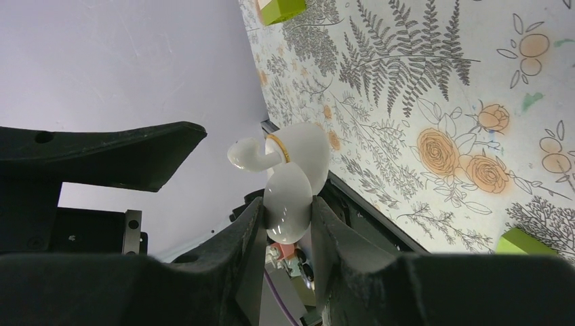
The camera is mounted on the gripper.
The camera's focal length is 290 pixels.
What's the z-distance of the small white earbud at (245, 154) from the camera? That's 0.132 m.
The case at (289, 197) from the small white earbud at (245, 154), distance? Close to 0.029 m.
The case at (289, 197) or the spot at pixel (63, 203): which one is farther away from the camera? The spot at pixel (63, 203).
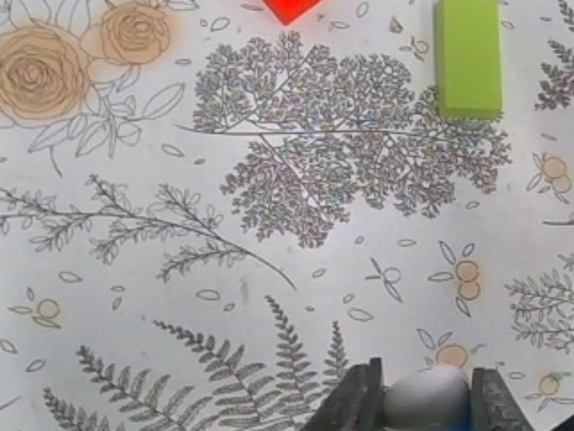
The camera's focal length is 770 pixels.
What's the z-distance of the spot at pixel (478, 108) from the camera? That's 0.316 m.
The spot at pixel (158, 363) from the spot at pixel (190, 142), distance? Close to 0.089 m.
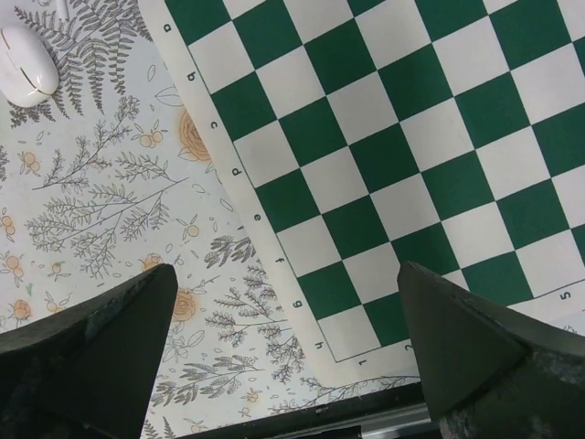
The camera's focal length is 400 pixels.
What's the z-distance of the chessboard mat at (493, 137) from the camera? That's 0.260 m.
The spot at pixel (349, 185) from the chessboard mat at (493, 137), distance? Close to 0.098 m.
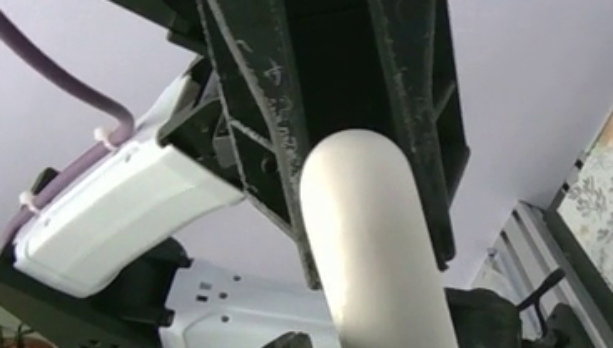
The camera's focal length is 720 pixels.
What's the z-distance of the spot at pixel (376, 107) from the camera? That's 0.229 m.
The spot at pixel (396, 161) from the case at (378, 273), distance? Close to 0.023 m.
